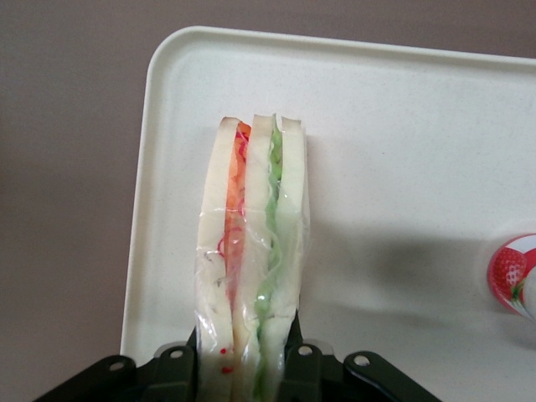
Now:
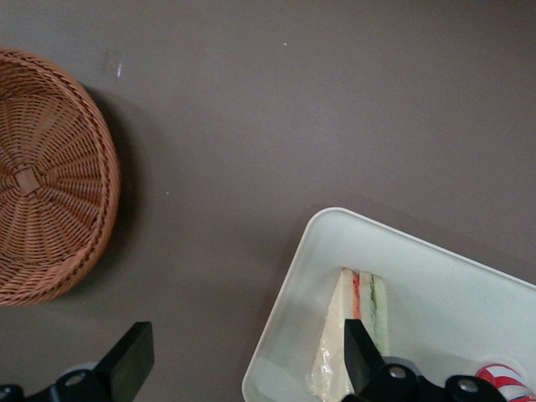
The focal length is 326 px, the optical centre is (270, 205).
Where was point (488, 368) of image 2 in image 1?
[511, 245]
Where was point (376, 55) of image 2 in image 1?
out of view
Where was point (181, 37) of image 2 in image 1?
out of view
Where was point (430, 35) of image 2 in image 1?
out of view
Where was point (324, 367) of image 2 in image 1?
hidden
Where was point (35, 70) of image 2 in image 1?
out of view
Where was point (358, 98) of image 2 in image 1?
out of view
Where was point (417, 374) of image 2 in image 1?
on the gripper
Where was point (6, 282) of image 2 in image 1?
out of view
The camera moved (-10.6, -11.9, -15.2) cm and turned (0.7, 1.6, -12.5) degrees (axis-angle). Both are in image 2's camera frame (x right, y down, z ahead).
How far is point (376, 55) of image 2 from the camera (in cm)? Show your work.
In image 1: out of view, so can't triangulate
Depth by eye ≈ 35.1 cm
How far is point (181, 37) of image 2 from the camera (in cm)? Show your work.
In image 1: out of view, so can't triangulate
Depth by eye ≈ 38.4 cm
